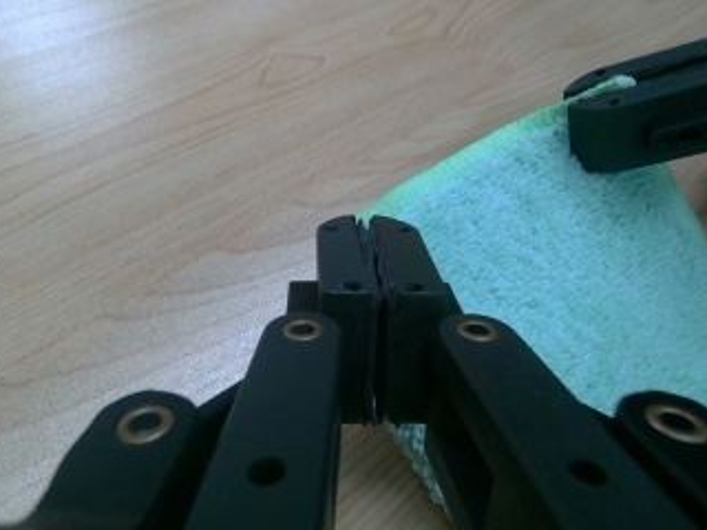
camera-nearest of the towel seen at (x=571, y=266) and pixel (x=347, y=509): Pixel (x=347, y=509).
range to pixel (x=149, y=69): 16.9 cm.
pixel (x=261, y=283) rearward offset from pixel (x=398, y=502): 2.1 cm.
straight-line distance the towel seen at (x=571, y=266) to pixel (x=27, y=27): 20.1 cm.
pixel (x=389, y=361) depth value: 8.3 cm.
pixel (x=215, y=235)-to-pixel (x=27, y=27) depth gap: 2.4 cm.
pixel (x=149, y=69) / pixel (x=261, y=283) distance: 9.5 cm.
